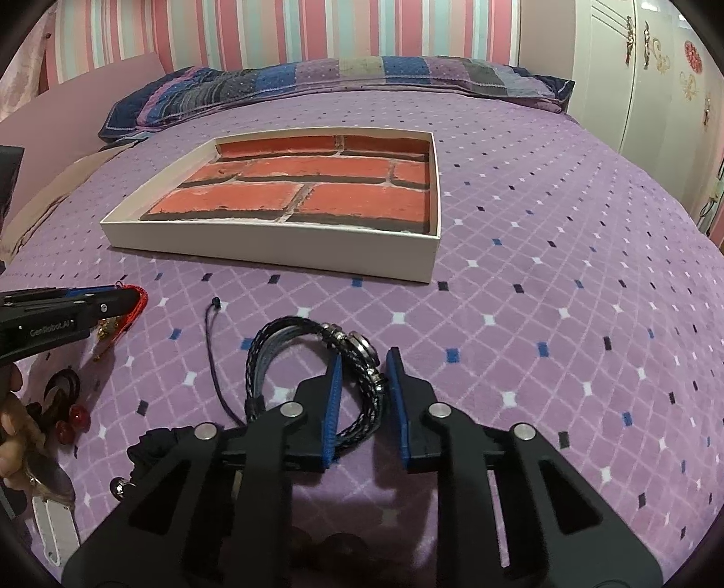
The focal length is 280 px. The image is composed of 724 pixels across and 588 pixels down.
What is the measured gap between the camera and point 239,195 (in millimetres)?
261

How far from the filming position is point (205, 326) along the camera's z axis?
14.6 cm

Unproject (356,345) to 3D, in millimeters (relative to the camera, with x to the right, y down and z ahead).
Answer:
(-2, 22, 122)

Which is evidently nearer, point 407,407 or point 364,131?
point 407,407

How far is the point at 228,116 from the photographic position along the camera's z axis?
0.686 m

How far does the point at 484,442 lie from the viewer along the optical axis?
6.3cm

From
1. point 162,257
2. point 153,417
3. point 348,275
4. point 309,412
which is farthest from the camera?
point 162,257

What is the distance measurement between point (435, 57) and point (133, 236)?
1.195 meters

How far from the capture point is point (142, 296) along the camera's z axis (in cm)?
16.0

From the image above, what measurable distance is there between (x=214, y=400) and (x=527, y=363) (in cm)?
15.7

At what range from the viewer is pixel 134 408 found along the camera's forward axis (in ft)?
0.348

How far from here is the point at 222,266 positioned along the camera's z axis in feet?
0.602

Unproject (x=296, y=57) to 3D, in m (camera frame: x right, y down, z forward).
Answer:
(-0.377, -1.353, 1.153)

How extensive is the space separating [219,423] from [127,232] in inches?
8.25

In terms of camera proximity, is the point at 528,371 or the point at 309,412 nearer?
the point at 309,412

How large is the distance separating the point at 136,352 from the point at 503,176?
385 mm

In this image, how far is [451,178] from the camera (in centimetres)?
27.6

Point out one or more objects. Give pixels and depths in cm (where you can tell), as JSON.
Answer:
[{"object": "black braided bracelet", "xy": [312, 363]}, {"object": "shallow white tray", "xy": [271, 254], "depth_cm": 17.4}, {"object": "purple bedspread", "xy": [543, 272], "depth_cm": 17.0}, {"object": "thin dark cord", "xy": [209, 353]}, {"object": "striped pillow", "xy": [316, 86], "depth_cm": 79.5}]
